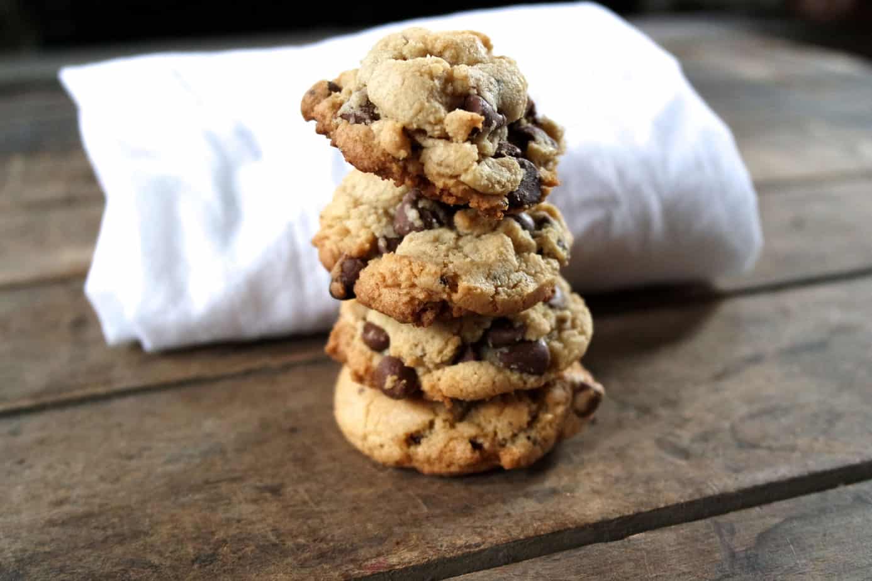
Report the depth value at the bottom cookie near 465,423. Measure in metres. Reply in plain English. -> The range from the camera to the bottom cookie near 465,423 is 0.289 m.
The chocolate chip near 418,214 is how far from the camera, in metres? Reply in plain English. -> The chocolate chip near 418,214 sits 0.271 m from the camera.
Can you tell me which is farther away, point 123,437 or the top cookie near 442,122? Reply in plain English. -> Measured from the camera, the farther of point 123,437 and the top cookie near 442,122 is point 123,437.
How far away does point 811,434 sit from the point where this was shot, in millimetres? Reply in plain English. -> Point 811,434 sits 309 mm from the camera.
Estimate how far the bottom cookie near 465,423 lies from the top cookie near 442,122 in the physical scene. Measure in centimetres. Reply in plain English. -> The distance of the top cookie near 442,122 from the bottom cookie near 465,423 is about 7.8 cm.
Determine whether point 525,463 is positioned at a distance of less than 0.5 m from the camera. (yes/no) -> yes
